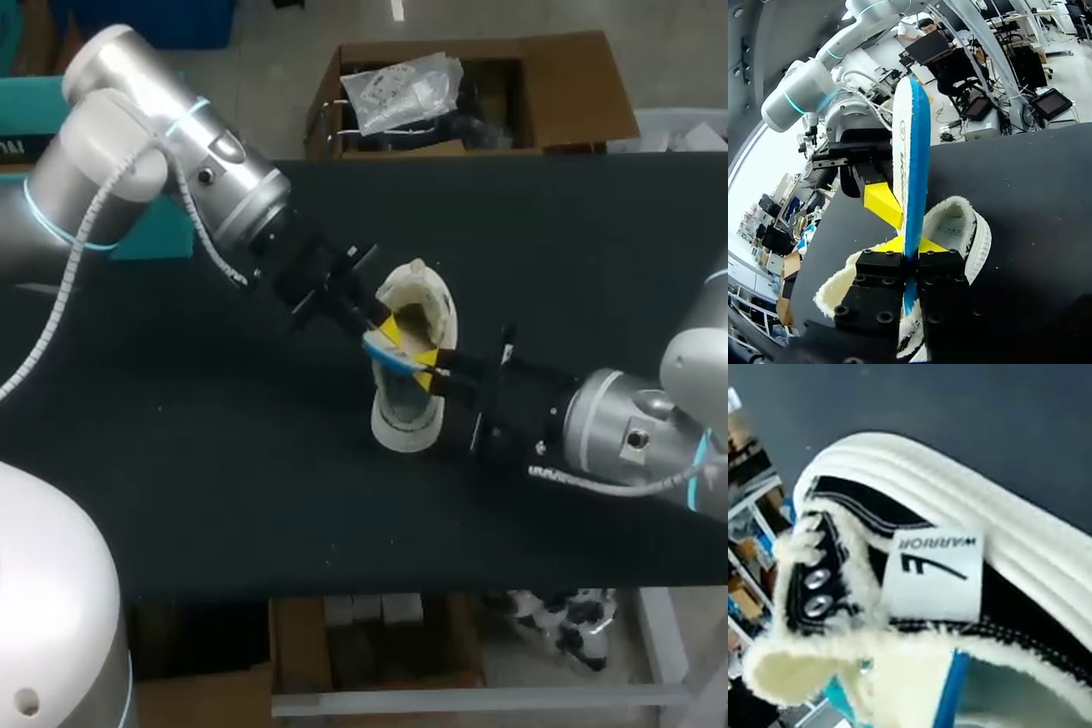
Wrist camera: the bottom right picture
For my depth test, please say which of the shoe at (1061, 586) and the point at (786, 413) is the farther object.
point at (786, 413)
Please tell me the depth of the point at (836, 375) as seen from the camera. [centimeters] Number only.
18.2
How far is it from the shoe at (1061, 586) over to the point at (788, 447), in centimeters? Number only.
34.2
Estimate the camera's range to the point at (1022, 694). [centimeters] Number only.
12.7
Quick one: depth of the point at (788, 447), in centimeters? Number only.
35.1
